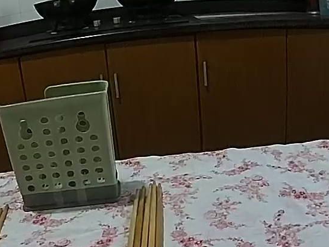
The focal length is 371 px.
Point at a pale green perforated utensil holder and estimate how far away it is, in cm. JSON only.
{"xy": [62, 146], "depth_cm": 42.4}
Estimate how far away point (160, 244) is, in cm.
37.2
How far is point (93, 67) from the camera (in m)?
1.49
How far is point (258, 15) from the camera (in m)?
1.68
